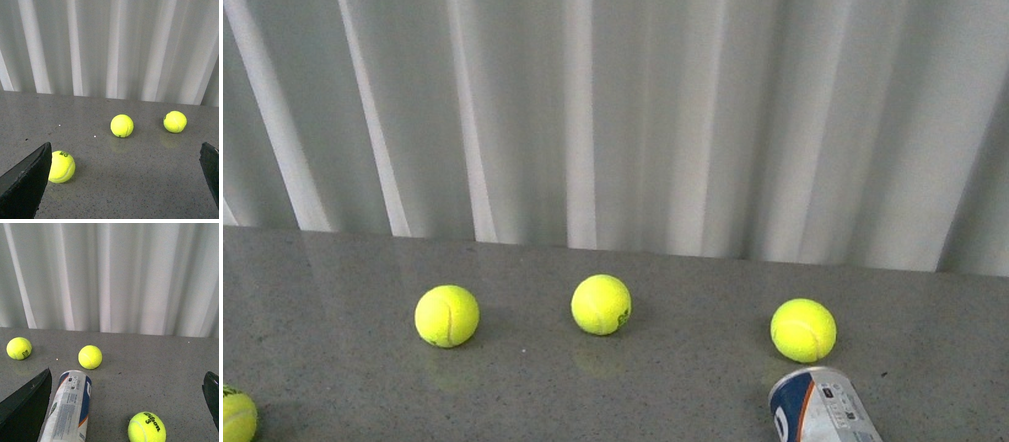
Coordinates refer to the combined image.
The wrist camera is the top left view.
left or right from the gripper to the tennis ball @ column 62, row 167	left
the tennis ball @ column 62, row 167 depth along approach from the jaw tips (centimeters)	18.5
